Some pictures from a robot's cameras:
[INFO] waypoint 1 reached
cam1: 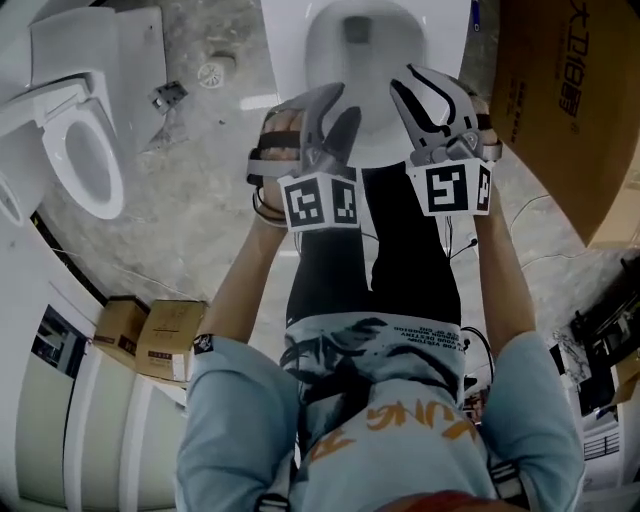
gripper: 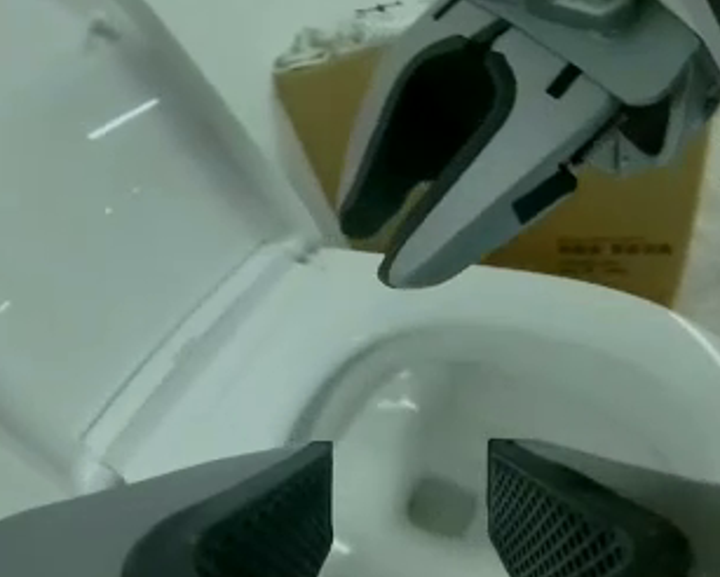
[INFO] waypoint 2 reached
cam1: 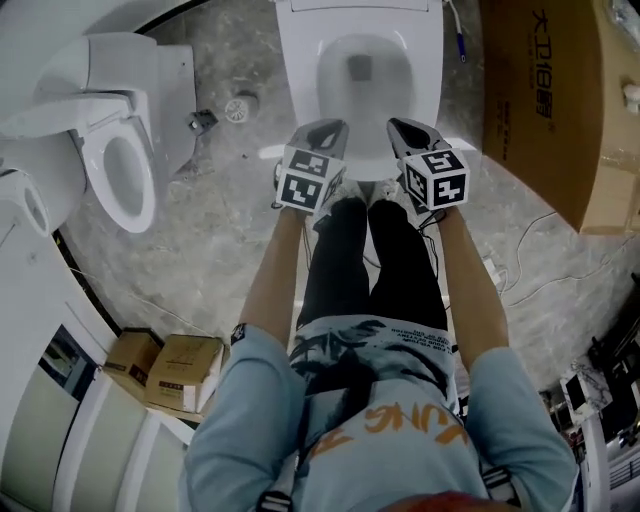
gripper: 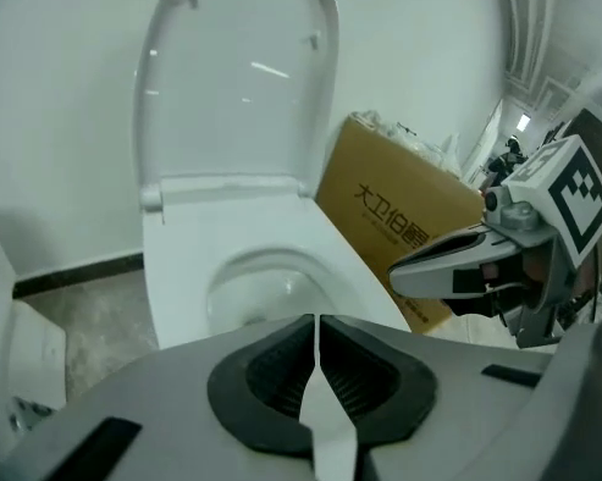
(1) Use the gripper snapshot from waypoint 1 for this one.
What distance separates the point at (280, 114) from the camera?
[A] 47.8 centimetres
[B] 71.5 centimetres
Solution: B
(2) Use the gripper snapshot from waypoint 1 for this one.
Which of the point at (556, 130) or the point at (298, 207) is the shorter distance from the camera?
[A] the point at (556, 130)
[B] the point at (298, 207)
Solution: A
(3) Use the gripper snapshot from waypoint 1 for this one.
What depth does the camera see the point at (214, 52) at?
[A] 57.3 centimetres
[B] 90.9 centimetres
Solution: A
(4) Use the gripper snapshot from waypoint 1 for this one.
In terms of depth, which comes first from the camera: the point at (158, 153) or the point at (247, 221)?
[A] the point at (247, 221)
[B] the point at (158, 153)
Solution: B
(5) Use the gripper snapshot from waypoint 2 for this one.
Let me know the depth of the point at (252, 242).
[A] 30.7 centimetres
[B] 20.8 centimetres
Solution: A
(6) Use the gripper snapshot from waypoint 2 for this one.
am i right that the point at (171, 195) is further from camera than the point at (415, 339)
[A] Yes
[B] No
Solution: A
